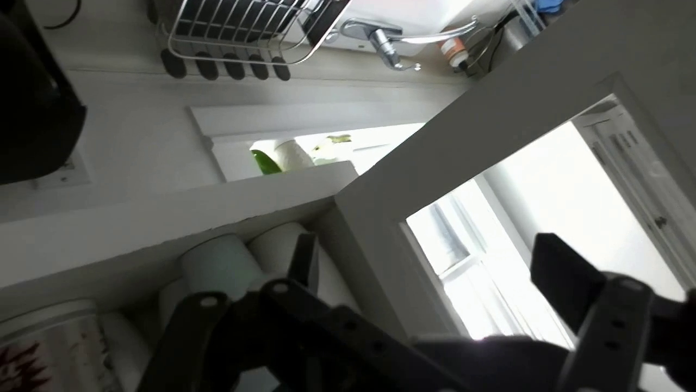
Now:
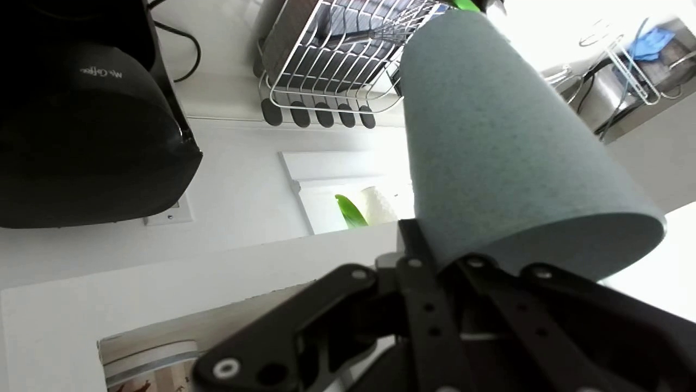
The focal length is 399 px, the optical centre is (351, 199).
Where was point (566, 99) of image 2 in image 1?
[478, 51]
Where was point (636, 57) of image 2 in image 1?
[540, 10]
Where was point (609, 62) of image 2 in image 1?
[516, 14]
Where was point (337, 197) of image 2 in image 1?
[254, 152]
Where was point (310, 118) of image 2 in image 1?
[218, 70]
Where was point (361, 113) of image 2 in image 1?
[274, 64]
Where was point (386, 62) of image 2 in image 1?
[296, 10]
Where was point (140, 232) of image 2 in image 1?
[29, 197]
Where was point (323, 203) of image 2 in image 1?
[238, 159]
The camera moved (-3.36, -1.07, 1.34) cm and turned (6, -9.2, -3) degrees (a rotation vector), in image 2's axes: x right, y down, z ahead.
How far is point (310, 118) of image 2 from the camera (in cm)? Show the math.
In image 1: (218, 70)
Lens distortion: small
With the camera's turn undone = (218, 70) rotated by (-6, 9.2, 3) degrees = (294, 114)
Parallax in x = 294 - 310 = -16 px
Pixels from centre = 294 - 351 = -57 px
Depth = (focal length * move right - pixels from centre * move ahead) / parallax = (399 * (-3.36) - (-57) * 1.34) / (-16) = (-1340.64 - (-76.38)) / (-16) = -1264.26 / (-16) = 79.0 cm
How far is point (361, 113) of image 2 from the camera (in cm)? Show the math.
In image 1: (274, 64)
Lens distortion: small
With the camera's turn undone = (274, 64) rotated by (-6, 9.2, 3) degrees = (346, 109)
Parallax in x = 346 - 361 = -15 px
Pixels from centre = 346 - 351 = -5 px
Depth = (focal length * move right - pixels from centre * move ahead) / parallax = (399 * (-3.36) - (-5) * 1.34) / (-15) = (-1340.64 - (-6.7)) / (-15) = -1333.94 / (-15) = 88.9 cm
